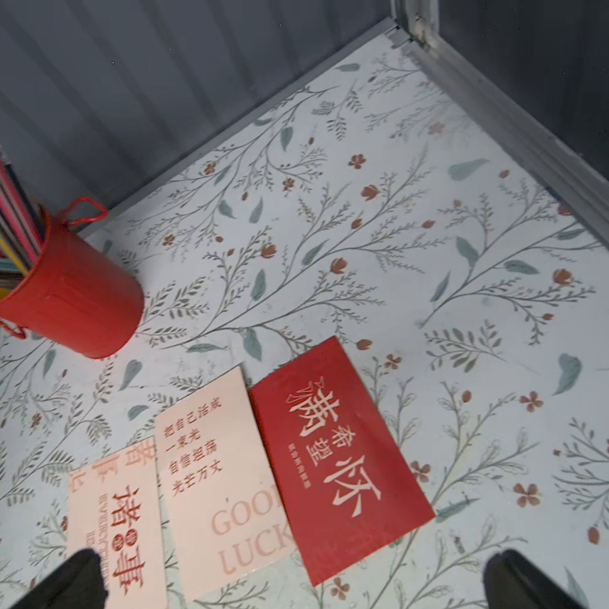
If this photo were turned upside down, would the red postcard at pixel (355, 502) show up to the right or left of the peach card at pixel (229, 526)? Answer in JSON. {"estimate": "left"}
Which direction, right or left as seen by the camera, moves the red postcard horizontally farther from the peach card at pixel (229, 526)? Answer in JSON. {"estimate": "right"}
